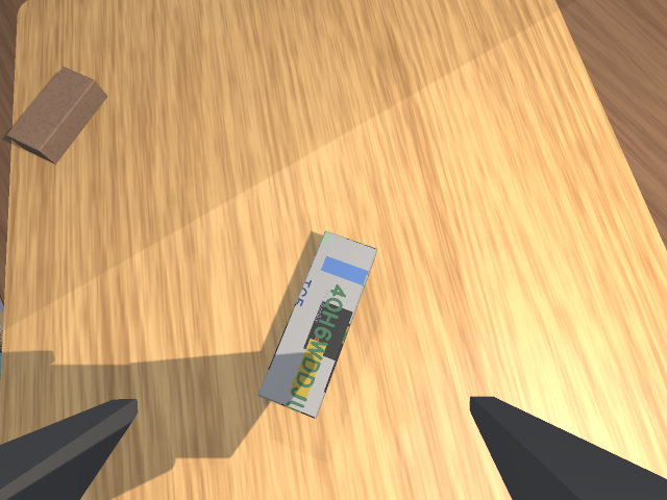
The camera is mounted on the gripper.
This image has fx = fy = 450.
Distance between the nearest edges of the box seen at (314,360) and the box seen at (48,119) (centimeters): 18.9
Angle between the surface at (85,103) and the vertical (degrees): 1
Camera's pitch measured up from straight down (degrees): 18
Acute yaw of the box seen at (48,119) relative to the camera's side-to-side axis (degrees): 64
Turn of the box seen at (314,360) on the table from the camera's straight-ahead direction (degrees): 23
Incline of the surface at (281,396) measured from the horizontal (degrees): 1
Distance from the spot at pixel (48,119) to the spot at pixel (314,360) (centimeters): 23.5
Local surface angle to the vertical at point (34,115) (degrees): 90
